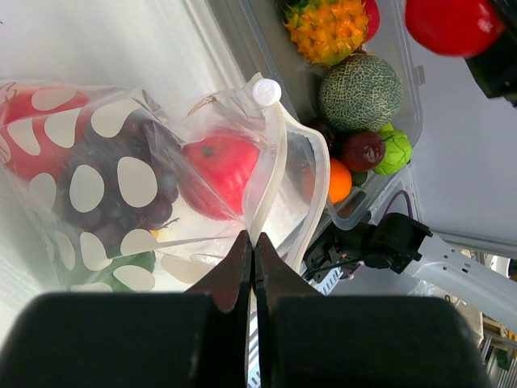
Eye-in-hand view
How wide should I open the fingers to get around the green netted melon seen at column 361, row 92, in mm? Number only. 116
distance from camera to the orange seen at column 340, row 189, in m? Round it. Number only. 0.47
